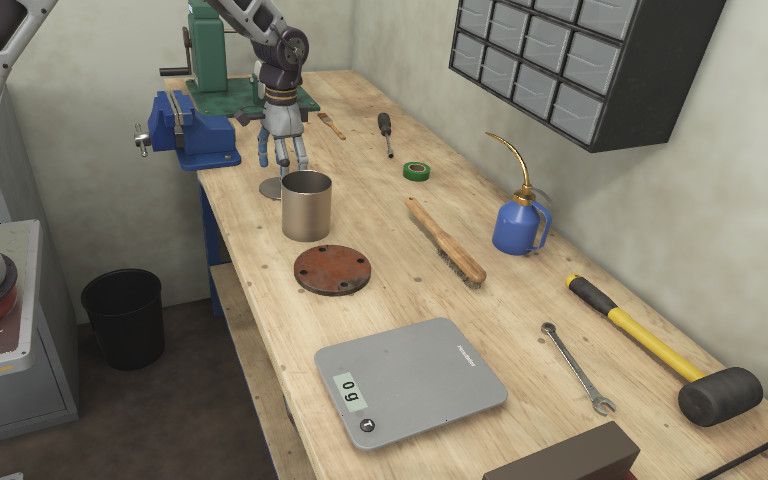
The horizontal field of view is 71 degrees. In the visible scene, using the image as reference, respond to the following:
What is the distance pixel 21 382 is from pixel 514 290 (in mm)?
1385

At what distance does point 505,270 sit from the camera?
0.964m

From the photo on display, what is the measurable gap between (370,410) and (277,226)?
460 mm

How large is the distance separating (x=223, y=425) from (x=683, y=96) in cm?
151.8

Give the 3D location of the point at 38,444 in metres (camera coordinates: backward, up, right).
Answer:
(-1.577, -0.596, -1.007)

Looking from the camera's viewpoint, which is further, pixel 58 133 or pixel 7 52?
pixel 58 133

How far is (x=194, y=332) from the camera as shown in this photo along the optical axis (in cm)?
200.4

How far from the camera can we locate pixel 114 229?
1.845 meters

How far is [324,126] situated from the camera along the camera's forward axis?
4.691ft

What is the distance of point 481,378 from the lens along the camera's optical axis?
0.723 metres

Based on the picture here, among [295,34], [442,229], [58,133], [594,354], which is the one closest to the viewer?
[594,354]

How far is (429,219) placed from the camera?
1.013m

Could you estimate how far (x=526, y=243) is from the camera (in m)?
0.991

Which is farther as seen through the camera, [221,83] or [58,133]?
[58,133]

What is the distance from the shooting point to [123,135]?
5.549ft

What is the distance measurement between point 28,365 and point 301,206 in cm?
45.4

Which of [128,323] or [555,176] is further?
[128,323]

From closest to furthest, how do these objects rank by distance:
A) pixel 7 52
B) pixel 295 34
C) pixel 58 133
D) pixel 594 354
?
pixel 7 52 → pixel 594 354 → pixel 295 34 → pixel 58 133

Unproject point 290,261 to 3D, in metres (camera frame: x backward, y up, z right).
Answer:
(-0.928, -0.037, -0.160)

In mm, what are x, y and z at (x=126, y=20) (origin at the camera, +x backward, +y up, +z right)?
(-1527, 620, -727)

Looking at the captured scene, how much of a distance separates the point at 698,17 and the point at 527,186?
353 mm

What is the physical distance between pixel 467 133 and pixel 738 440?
852 millimetres

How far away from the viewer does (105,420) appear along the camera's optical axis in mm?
1663
